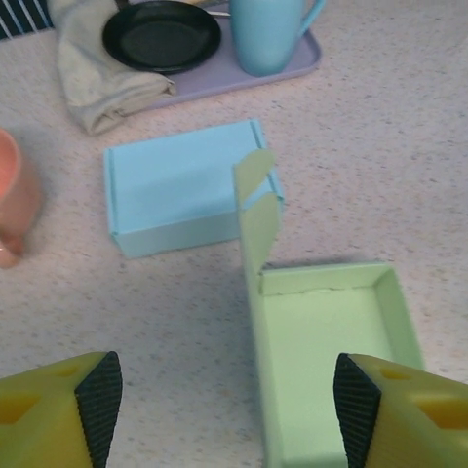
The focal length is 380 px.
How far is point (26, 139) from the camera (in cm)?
44.0
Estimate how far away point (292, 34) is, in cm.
41.6
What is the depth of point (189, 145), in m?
0.365
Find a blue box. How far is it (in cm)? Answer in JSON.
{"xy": [169, 184], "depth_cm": 34.5}
